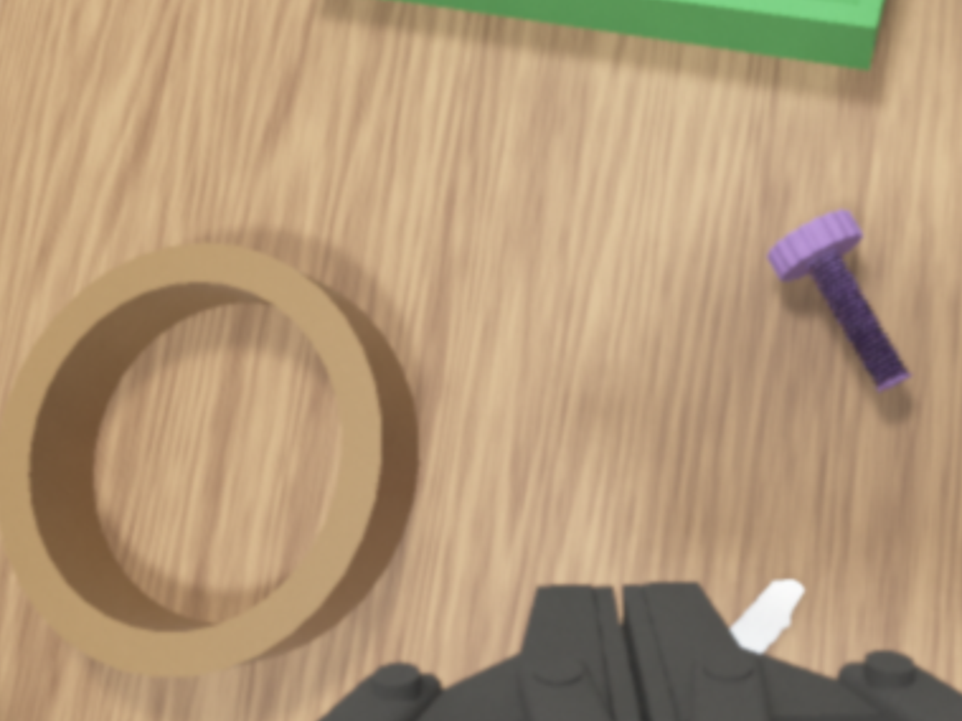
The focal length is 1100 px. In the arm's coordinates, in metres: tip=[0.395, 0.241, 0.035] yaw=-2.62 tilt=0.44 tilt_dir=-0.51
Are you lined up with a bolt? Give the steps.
Bolt: pixel (841, 293)
Going straight down, the gripper lands at: (698, 602)
Offset right in the picture ≈ 0.034 m
Offset up in the picture ≈ 0.060 m
Picture right, in the arm's axes = (cos(yaw), sin(yaw)) = (cos(-2.62), sin(-2.62)) = (-0.867, -0.498)
Picture up, in the arm's axes = (-sin(yaw), cos(yaw)) = (0.498, -0.867)
Move = offset right × picture right + offset up × picture up = 0.034 × (-0.867, -0.498) + 0.060 × (0.498, -0.867) = (0.000, -0.069) m
Goal = tip + move = (0.395, 0.241) + (0.000, -0.069) = (0.395, 0.172) m
Length of the move = √(0.000² + (-0.069)²) = 0.069 m
Lined up (within 0.02 m)? 0.069 ≥ 0.02, so no
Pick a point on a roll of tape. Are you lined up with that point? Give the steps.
Roll of tape: pixel (67, 437)
Going straight down, the gripper lands at: (698, 602)
Offset right in the picture ≈ -0.146 m
Offset up in the picture ≈ 0.040 m
Picture right, in the arm's axes = (cos(yaw), sin(yaw)) = (cos(-2.62), sin(-2.62)) = (-0.867, -0.498)
Picture up, in the arm's axes = (-sin(yaw), cos(yaw)) = (0.498, -0.867)
Move = offset right × picture right + offset up × picture up = -0.146 × (-0.867, -0.498) + 0.040 × (0.498, -0.867) = (0.147, 0.038) m
Goal = tip + move = (0.395, 0.241) + (0.147, 0.038) = (0.542, 0.279) m
Length of the move = √(0.147² + 0.038²) = 0.152 m
Lined up (within 0.02 m)? 0.152 ≥ 0.02, so no
